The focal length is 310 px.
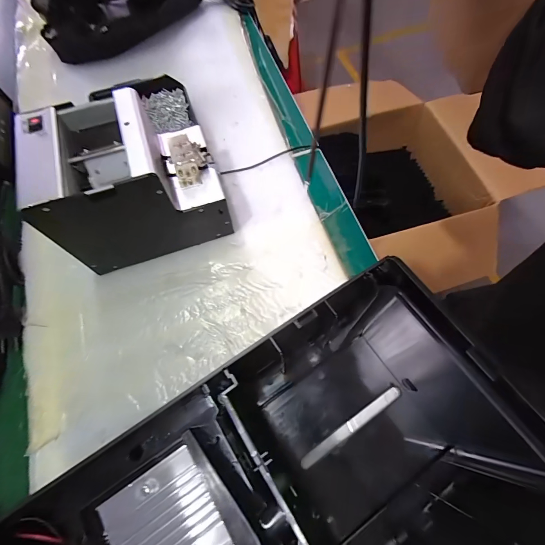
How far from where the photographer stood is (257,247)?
0.406 meters

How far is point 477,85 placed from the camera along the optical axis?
30.1 centimetres

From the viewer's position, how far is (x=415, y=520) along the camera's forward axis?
0.272 m

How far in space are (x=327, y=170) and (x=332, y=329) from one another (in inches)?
9.66

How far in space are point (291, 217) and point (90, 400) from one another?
12.51 inches

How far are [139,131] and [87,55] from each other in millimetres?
403

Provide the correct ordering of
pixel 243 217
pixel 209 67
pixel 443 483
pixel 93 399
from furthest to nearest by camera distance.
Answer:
pixel 209 67
pixel 243 217
pixel 93 399
pixel 443 483

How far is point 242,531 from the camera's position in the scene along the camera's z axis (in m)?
0.189

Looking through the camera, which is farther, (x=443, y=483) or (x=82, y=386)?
(x=82, y=386)

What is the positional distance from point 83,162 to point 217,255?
0.569ft

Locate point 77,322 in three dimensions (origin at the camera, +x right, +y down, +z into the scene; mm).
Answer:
(-231, 59, 371)

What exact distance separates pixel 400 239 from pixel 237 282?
1.703 feet

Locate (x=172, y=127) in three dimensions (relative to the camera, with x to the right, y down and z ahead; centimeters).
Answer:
(-14.1, -20.5, 44.3)

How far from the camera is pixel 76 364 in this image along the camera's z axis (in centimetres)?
35.3

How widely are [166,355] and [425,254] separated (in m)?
0.670

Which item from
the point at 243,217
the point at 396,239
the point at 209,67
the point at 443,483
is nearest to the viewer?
the point at 443,483

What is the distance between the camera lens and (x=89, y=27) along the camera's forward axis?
522mm

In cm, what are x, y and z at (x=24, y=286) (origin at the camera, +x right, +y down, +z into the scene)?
(-31.6, 1.7, 39.9)

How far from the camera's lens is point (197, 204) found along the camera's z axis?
1.140ft

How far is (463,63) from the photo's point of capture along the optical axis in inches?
11.13

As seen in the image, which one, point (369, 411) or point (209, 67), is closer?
point (369, 411)

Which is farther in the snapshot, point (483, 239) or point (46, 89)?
point (483, 239)

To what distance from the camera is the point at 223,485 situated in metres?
0.201
